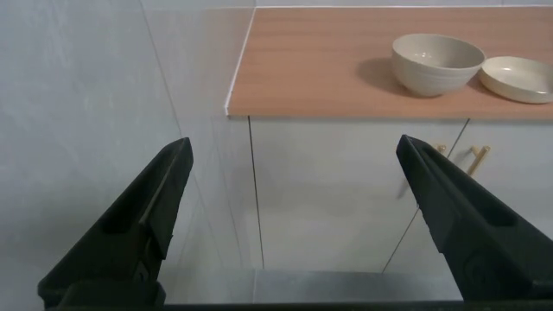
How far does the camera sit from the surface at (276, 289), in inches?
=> 36.5 inches
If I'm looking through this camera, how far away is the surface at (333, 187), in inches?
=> 21.7 inches
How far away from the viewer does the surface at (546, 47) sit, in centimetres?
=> 61.7 centimetres
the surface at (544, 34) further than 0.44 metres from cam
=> yes
